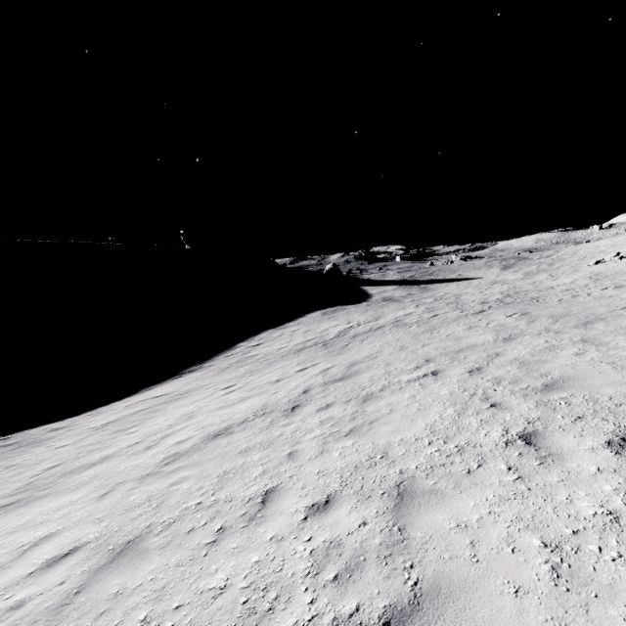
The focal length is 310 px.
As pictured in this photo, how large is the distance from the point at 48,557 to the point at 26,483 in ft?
16.8

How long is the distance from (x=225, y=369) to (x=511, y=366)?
14.4 meters

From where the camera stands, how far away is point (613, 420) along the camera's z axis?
4766 millimetres

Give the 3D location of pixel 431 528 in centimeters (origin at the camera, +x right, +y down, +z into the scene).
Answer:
(136, 247, 359)

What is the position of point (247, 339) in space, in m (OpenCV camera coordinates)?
(-5.26, 2.17, 25.30)

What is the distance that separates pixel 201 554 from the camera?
13.6 ft

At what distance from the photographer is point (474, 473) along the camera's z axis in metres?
4.33

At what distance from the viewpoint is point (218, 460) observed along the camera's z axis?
7.07 m

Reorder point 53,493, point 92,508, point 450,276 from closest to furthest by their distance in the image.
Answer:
point 92,508
point 53,493
point 450,276

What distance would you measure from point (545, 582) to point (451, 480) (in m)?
1.64

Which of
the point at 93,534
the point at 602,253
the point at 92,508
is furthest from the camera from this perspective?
the point at 602,253

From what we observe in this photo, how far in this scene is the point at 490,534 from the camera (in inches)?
130

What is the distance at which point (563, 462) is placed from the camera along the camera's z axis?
13.5ft

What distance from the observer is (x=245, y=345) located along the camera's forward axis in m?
23.3

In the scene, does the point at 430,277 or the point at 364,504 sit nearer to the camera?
the point at 364,504

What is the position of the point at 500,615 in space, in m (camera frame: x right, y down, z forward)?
(1.50, 2.43, 2.51)

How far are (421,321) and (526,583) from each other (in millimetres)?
16105

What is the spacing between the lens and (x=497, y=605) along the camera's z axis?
8.50 feet

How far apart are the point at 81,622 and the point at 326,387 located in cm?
758

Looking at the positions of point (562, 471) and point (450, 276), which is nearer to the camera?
point (562, 471)

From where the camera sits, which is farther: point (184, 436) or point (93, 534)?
point (184, 436)

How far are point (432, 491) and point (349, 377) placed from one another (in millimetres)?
6655

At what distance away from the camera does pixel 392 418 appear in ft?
22.5
